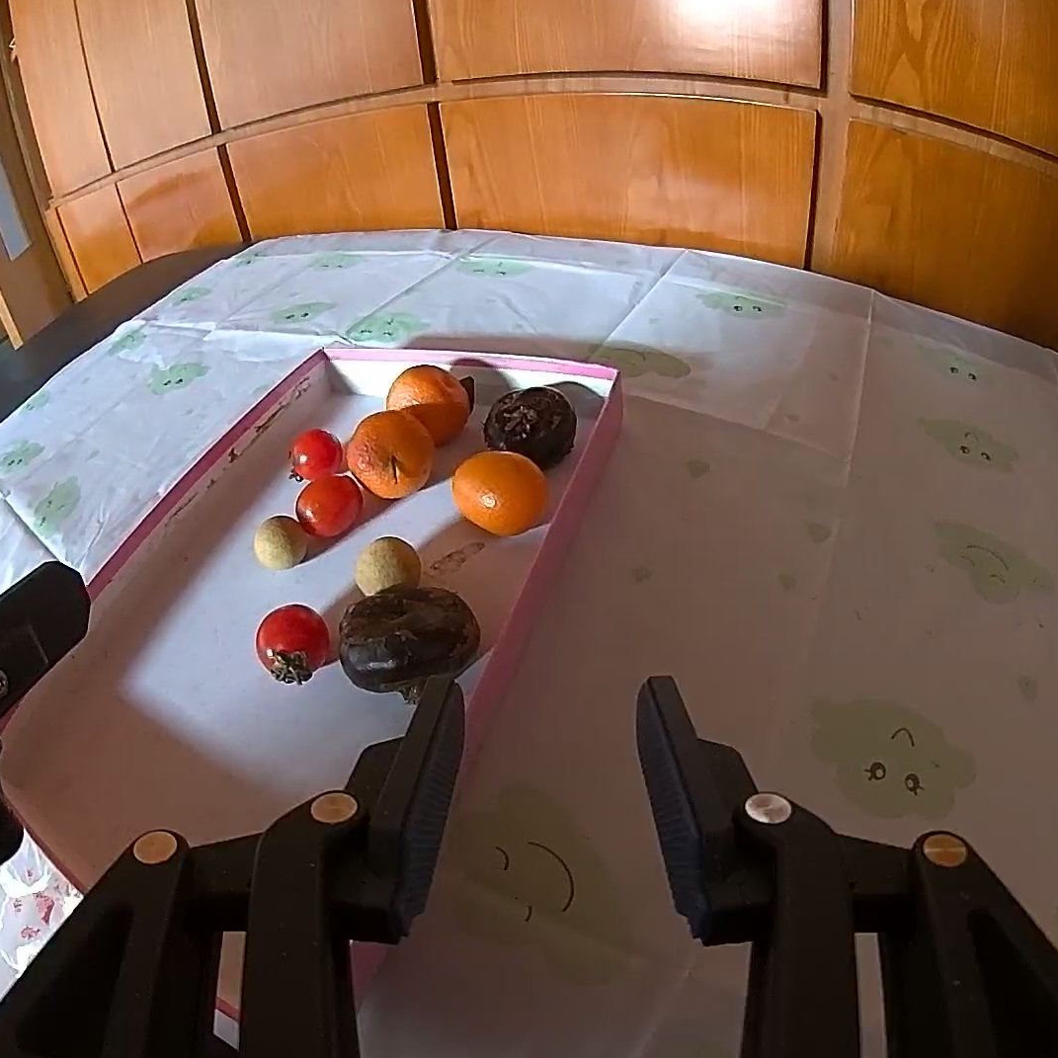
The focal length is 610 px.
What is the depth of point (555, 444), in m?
0.271
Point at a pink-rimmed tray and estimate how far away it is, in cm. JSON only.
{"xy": [164, 726], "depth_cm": 19.5}
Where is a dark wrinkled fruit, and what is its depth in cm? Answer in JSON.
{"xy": [400, 636], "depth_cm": 17.9}
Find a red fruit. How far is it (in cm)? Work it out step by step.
Pixel: (328, 507)
Opposite edges: (299, 523), (360, 489)
Size in the image = √((360 - 299)² + (523 - 489)²) = 70 px
Real size ≈ 3.0 cm
Distance from the camera = focal length × real size / size in the image = 610 × 3.0 / 70 = 26.1 cm
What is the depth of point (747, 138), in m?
0.407
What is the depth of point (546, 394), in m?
0.281
